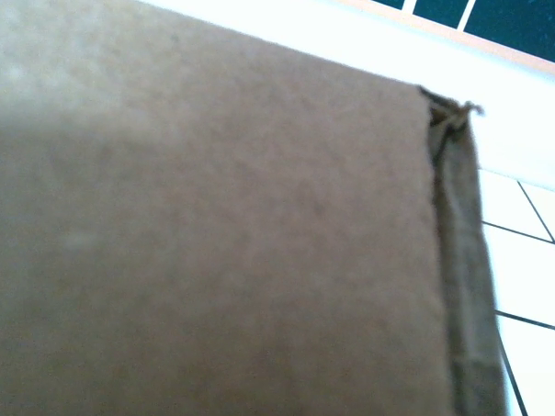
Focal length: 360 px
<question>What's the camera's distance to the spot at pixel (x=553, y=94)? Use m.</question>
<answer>0.37 m.</answer>
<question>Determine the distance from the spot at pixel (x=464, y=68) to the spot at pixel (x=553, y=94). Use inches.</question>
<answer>4 in.</answer>
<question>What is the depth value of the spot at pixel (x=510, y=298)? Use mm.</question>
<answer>256 mm.</answer>
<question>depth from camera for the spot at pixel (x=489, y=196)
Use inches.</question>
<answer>14 in.</answer>
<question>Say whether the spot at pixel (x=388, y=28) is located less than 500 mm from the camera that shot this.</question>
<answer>Yep.</answer>
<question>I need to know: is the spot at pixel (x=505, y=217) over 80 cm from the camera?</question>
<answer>Nope.</answer>
